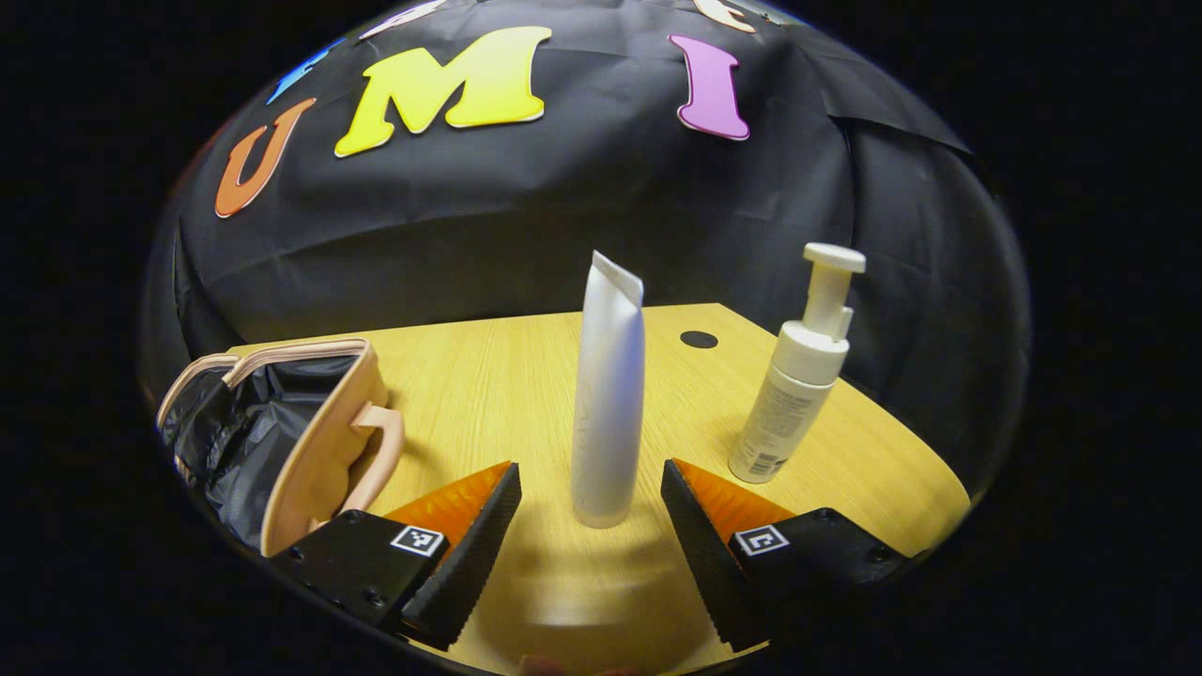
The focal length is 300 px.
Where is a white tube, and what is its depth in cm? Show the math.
Pixel: (607, 428)
Opposite edges: (577, 388), (643, 393)
Size in pixels = √((643 - 577)² + (393 - 388)²) = 66 px
Real size ≈ 2.6 cm
Distance = focal length × real size / size in pixels = 300 × 2.6 / 66 = 11.8 cm
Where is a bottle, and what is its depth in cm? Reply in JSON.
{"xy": [811, 341], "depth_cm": 13.0}
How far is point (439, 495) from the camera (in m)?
0.095
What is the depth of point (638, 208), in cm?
41.4
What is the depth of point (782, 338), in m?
0.146
